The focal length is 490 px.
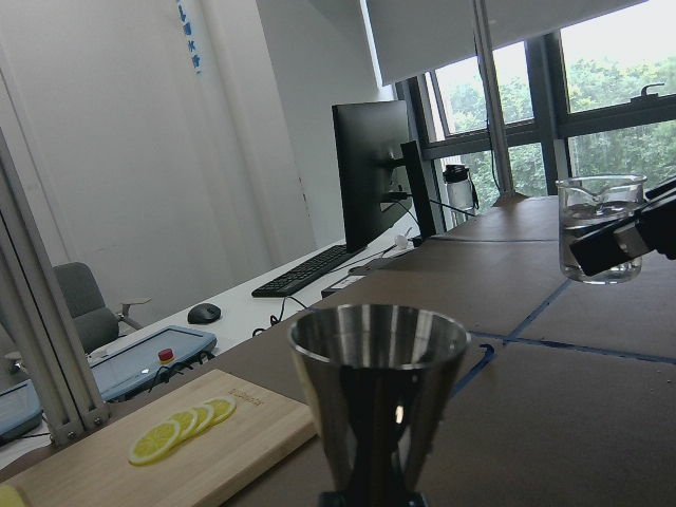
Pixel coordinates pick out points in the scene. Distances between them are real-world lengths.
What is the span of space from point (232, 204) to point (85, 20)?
1.159 m

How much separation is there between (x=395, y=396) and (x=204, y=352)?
98.3cm

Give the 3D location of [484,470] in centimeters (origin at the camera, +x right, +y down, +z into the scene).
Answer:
(12.0, 17.7, 40.5)

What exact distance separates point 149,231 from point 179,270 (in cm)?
27.6

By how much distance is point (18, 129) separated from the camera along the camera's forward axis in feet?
7.276

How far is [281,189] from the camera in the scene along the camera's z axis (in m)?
2.590

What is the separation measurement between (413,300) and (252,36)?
6.589ft

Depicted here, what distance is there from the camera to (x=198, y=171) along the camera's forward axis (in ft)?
9.385

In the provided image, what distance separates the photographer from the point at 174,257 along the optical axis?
275.9cm

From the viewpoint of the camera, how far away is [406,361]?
7.27 inches

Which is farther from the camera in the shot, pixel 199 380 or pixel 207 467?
pixel 199 380

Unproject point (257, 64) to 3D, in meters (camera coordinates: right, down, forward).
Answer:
(-0.402, -0.945, 2.426)

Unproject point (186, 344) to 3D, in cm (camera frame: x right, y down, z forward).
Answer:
(-33.3, 19.4, 107.6)

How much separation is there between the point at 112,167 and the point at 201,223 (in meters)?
0.568

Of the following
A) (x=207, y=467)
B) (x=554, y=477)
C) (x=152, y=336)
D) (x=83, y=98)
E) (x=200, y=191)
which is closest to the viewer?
(x=554, y=477)

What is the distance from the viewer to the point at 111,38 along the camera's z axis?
2.507 meters

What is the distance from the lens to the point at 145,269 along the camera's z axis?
8.671 feet

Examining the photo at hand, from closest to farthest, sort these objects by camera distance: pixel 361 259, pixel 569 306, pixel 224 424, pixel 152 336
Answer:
pixel 224 424 → pixel 569 306 → pixel 152 336 → pixel 361 259

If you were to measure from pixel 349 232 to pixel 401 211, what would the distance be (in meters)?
0.328

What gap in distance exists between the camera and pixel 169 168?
273.7 cm

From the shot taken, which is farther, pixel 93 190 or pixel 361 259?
pixel 93 190

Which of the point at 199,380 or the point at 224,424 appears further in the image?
the point at 199,380

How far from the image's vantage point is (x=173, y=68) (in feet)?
9.019
